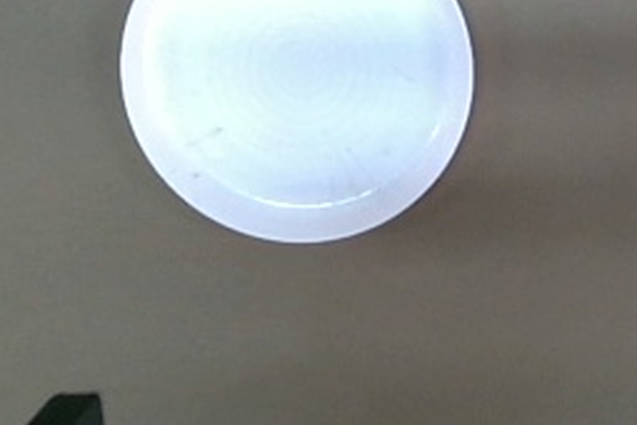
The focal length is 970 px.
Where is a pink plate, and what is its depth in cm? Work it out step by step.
Pixel: (301, 73)
Edges: (121, 71), (473, 71)
Span in the image = 473 − 121 = 352 px
Actual span ≈ 18.6 cm
Distance = focal length × actual span / span in the image = 970 × 18.6 / 352 = 51.3 cm
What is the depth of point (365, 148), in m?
0.527
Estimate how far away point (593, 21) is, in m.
0.521
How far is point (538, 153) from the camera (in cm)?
53.4
